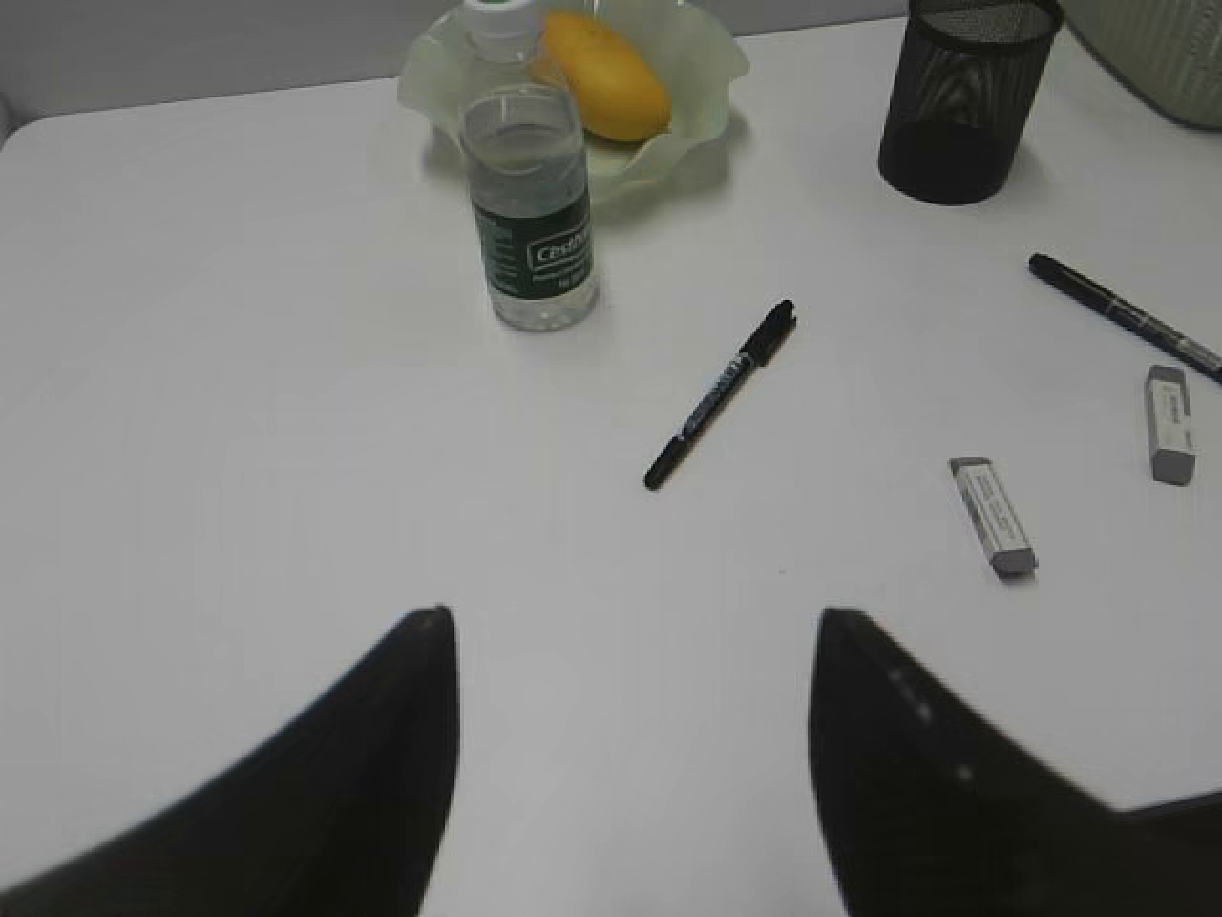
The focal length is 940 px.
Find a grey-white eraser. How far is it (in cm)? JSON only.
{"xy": [1169, 415], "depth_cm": 44.7}
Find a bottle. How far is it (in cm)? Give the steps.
Pixel: (524, 142)
Opposite edges: (467, 169), (585, 158)
Span in pixels = √((585 - 467)² + (169 - 158)²) = 119 px
Physical span ≈ 5.6 cm
Depth = focal length × physical span / span in pixels = 940 × 5.6 / 119 = 44.2 cm
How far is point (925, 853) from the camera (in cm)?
8.1
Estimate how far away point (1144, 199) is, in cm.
56.9
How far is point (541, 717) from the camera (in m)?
0.37
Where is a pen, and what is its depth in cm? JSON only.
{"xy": [778, 323], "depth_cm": 49.5}
